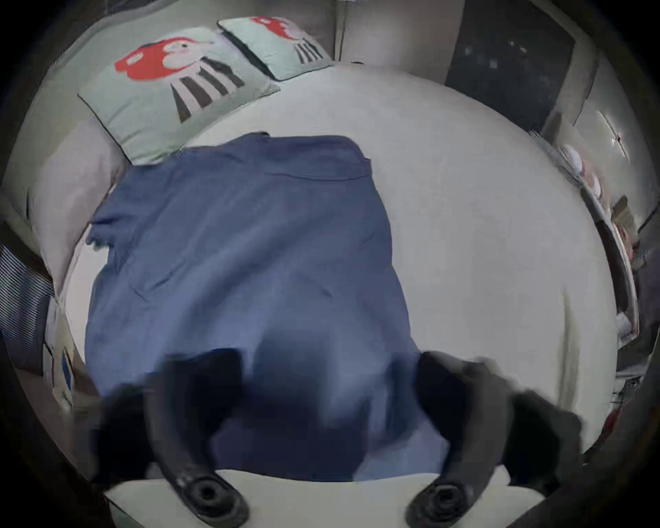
From the camera's point of view, which is nearer: pixel <495, 228> or pixel <303, 266>?
1. pixel <495, 228> 2. pixel <303, 266>
=> 2.
distance from camera to pixel <373, 243>?
1. 166 mm 2. 110 mm
=> 1.
the depth at pixel <416, 221>?
1. 272 mm 2. 406 mm 3. 605 mm 4. 183 mm
=> 4.
